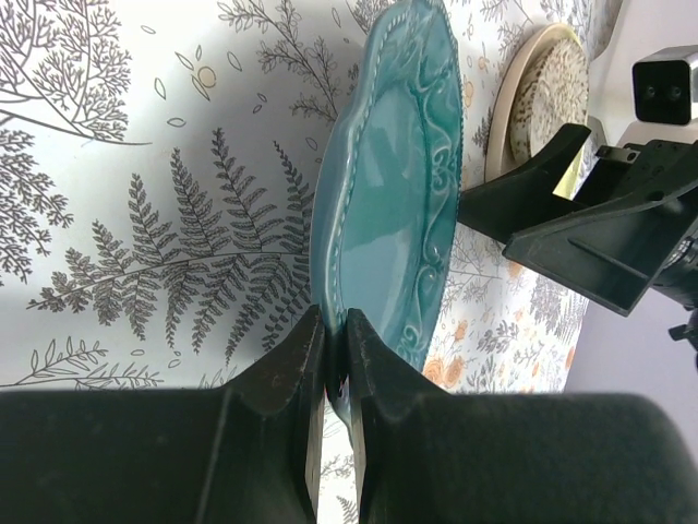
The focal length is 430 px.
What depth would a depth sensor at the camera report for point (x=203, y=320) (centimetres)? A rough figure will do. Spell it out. eighteen centimetres
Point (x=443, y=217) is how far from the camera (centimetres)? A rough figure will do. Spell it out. twenty-seven centimetres
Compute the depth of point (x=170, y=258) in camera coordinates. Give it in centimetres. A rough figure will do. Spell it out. seventeen centimetres
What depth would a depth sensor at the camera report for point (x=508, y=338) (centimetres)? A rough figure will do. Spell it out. forty-six centimetres
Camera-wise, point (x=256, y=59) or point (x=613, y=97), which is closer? point (x=256, y=59)
